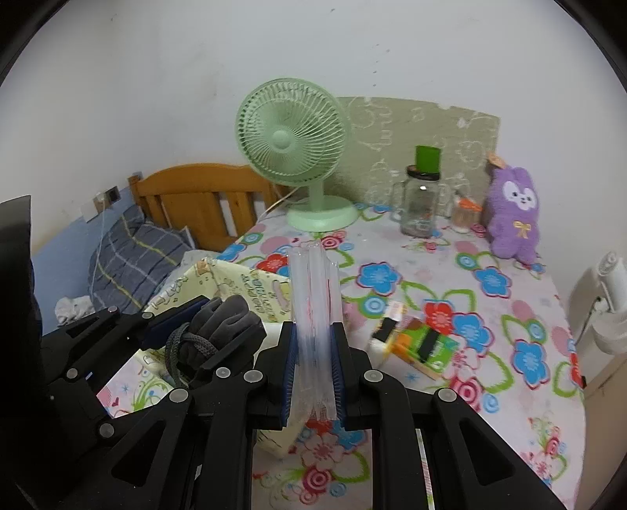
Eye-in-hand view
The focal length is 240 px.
Is the distance from the camera to point (x=452, y=369) smaller than the distance from the camera to point (x=295, y=350)?
[A] Yes
[B] No
Answer: B
Am I right that point (x=244, y=95) is closer to the camera than point (x=212, y=157), or not?
[A] No
[B] Yes
Answer: B
Can you measure point (x=212, y=157) to point (x=405, y=122)?
[A] 125 cm
[B] 63 cm
[C] 31 cm
[D] 16 cm
Answer: B
Estimate the real-world distance between point (x=295, y=350) and point (x=324, y=148).
[A] 36 cm
[B] 21 cm
Answer: A
Using depth, how far is point (x=244, y=95) from point (x=452, y=369)?
[A] 397 cm
[B] 79 cm
[C] 135 cm
[D] 231 cm
Answer: B
How much distance separates the camera from point (x=405, y=122)?
[A] 21 cm
[B] 46 cm
Answer: B
What's the additional depth of point (x=229, y=256) compared with point (x=324, y=148)?
[A] 10 cm
[B] 5 cm
[C] 7 cm
[D] 14 cm
Answer: A
